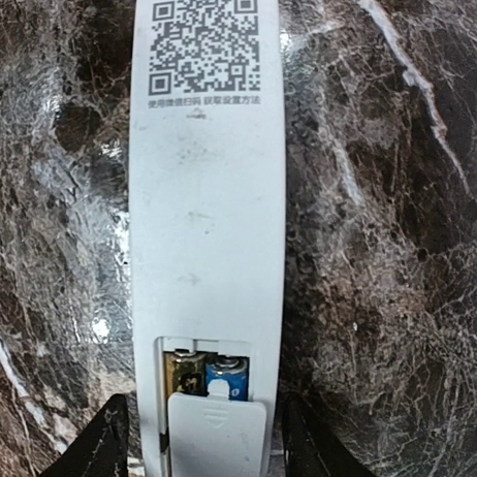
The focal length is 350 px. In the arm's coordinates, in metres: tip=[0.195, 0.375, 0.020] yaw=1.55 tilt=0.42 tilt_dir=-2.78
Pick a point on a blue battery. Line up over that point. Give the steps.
Blue battery: at (226, 369)
Going straight down, the gripper lands at: (205, 410)
Gap right in the image ≈ 0.008 m
Gap up in the image ≈ 0.020 m
Image right, in the arm's axes = (cos(yaw), sin(yaw)) = (cos(1.55), sin(1.55)) = (0.021, 1.000)
Image up, in the arm's axes = (-sin(yaw), cos(yaw)) = (-1.000, 0.021)
Move = gap right × image right + gap up × image up = 0.008 × (0.021, 1.000) + 0.020 × (-1.000, 0.021) = (-0.020, 0.008) m
Goal = tip + move = (0.195, 0.375) + (-0.020, 0.008) = (0.175, 0.383) m
Length of the move = √((-0.020)² + 0.008²) = 0.022 m
Lined up already (within 0.02 m)? 0.022 ≥ 0.02, so no
